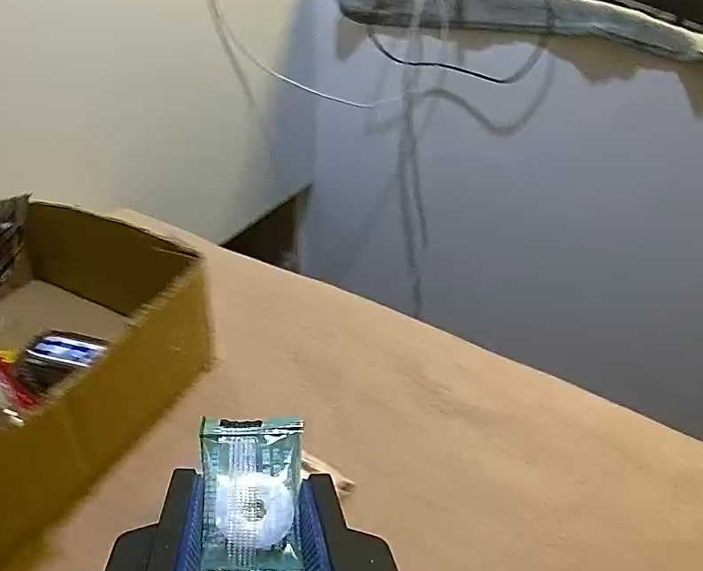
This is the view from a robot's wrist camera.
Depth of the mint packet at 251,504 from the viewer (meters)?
0.113 meters
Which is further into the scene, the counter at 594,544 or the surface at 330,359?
The surface at 330,359
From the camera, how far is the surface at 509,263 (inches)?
27.7 inches
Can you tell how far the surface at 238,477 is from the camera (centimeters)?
11.8 centimeters
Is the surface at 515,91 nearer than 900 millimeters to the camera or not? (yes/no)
Yes
